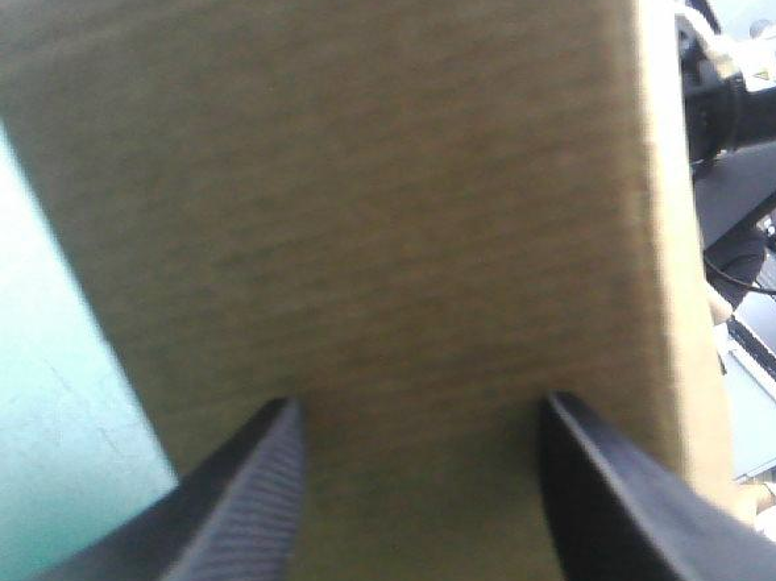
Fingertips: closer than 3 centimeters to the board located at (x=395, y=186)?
No

